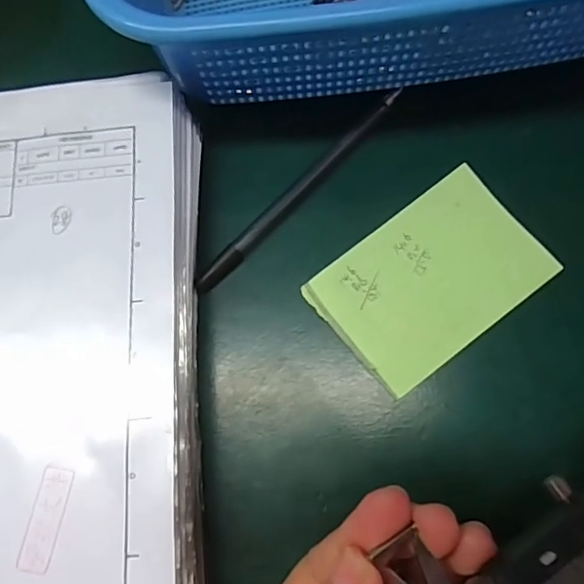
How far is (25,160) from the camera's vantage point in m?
0.229

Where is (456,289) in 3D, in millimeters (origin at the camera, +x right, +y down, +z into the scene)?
(75, -1, 230)

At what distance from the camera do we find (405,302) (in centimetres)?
23.0

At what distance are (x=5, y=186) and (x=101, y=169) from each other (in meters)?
0.044

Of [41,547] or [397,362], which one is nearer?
[41,547]

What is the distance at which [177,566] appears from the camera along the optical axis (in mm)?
176

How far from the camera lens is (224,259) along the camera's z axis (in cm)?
23.8

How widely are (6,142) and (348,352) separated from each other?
0.183 m

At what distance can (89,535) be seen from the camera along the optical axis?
0.182 meters

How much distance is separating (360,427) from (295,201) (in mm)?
112

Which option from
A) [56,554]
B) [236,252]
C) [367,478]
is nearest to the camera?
[56,554]

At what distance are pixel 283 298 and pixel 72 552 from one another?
130 mm

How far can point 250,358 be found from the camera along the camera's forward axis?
0.230 metres

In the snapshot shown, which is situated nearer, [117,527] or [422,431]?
[117,527]

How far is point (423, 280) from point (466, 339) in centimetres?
3.2

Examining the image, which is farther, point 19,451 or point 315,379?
point 315,379

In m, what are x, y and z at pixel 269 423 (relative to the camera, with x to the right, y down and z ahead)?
(-0.010, 0.058, 0.223)

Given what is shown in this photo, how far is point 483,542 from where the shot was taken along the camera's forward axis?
0.470ft

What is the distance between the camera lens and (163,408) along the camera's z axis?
7.56 inches

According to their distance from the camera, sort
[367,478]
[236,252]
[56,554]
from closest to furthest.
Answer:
1. [56,554]
2. [367,478]
3. [236,252]

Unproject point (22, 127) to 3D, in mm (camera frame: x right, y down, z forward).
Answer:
(-123, -75, 232)

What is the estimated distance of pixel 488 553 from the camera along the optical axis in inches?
5.62

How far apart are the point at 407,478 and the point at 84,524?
126 millimetres
